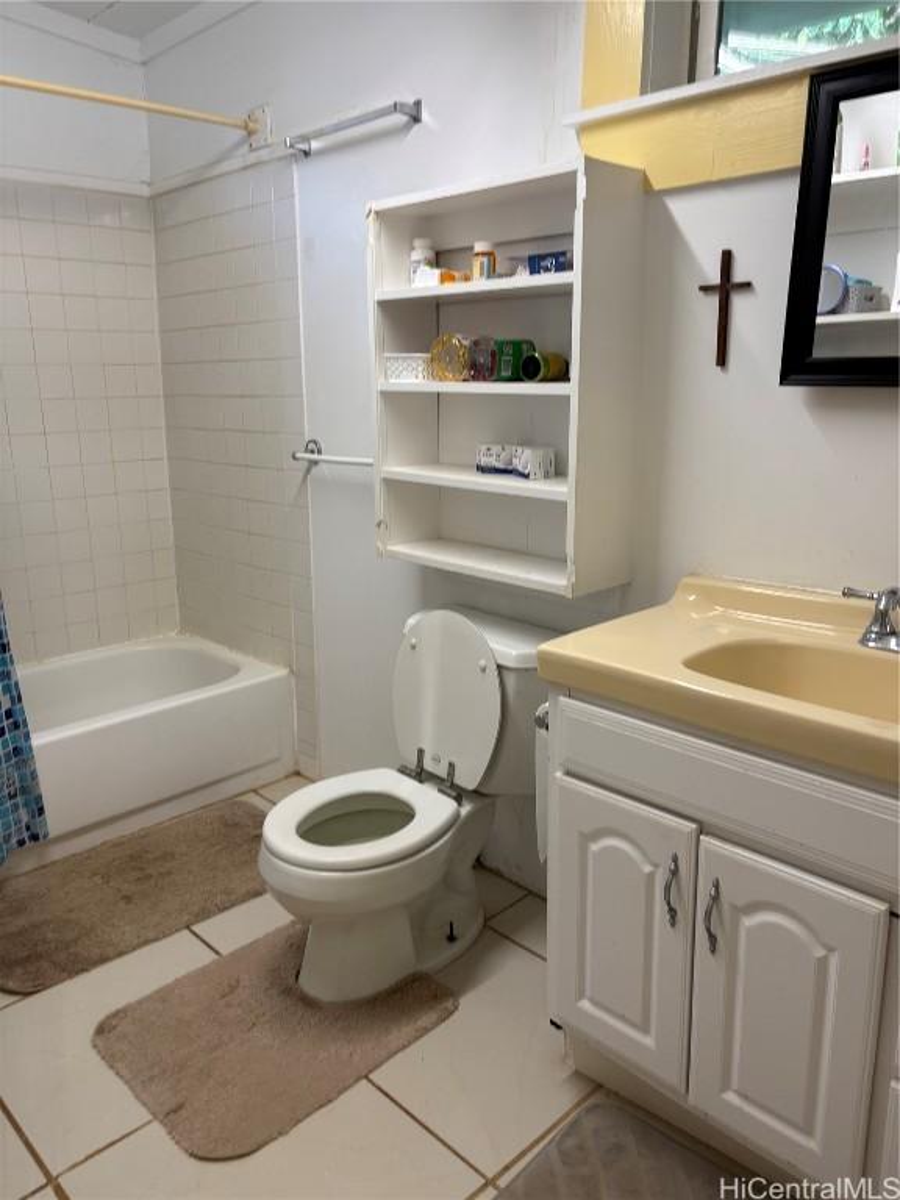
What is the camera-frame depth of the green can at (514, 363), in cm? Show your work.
Edges: (492, 367), (540, 367)
Actual size across the line of sight ≈ 10.4 cm
Apparent size = 540 − 492 = 48 px
Focal length ≈ 890 px
Distance = focal length × actual size / apparent size = 890 × 10.4 / 48 = 192.8 cm
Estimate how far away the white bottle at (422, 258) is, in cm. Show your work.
Edges: (423, 237), (423, 285)
Actual size across the line of sight ≈ 11.1 cm
Apparent size = 285 − 237 = 48 px
Distance = focal length × actual size / apparent size = 890 × 11.1 / 48 = 205.8 cm
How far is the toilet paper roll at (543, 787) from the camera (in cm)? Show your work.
Edges: (542, 728), (542, 863)
Actual size across the line of sight ≈ 27.7 cm
Apparent size = 863 − 728 = 135 px
Distance = focal length × actual size / apparent size = 890 × 27.7 / 135 = 182.6 cm
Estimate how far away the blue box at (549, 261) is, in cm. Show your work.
Edges: (527, 265), (572, 260)
Actual size across the line of sight ≈ 9.4 cm
Apparent size = √((572 − 527)² + (265 − 260)²) = 45 px
Distance = focal length × actual size / apparent size = 890 × 9.4 / 45 = 185.9 cm
